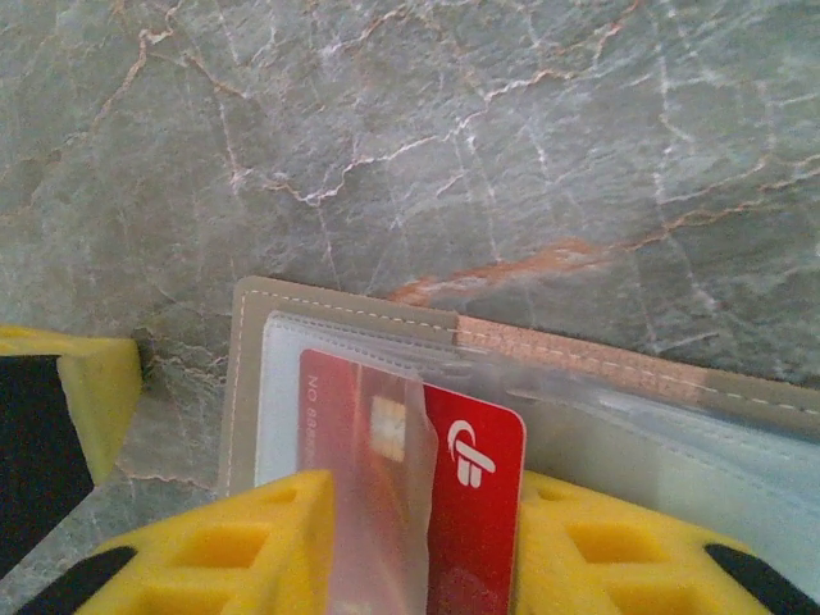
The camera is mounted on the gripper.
Prompt: Suppose the red credit card at 482,436 and the wallet at 713,449 swapped positions. From the camera's view, which side of the red credit card at 482,436 would the wallet at 713,449 sit on, left or right?
Response: left

Prompt: If the wallet at 713,449 is the target, which direction of camera turn would correct the aim, right or left?
Response: right

